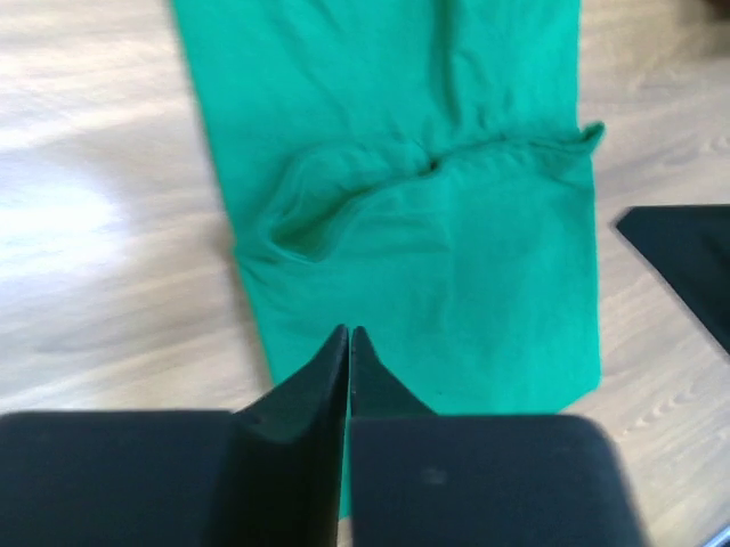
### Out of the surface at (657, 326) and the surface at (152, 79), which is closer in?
the surface at (152, 79)

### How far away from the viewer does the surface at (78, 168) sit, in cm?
roughly 18.0 cm

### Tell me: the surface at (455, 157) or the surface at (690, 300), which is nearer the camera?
the surface at (690, 300)

